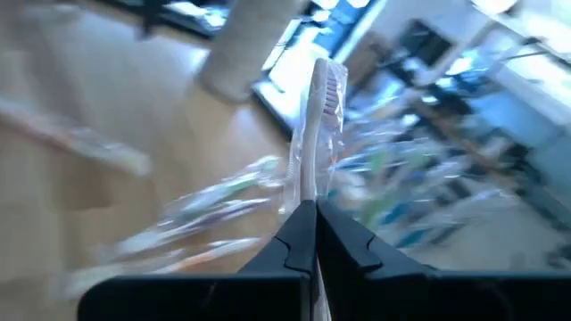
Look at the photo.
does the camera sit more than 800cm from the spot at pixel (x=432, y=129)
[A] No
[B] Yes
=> A
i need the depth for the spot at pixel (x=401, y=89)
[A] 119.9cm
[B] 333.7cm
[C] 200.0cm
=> B
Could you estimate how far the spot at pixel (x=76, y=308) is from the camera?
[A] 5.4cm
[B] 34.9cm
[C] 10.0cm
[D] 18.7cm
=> D
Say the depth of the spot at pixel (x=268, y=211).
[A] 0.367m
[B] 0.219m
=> A
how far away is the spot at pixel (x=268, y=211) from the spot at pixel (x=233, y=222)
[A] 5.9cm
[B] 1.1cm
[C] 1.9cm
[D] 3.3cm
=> A
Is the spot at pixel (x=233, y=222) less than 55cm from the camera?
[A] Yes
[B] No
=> A
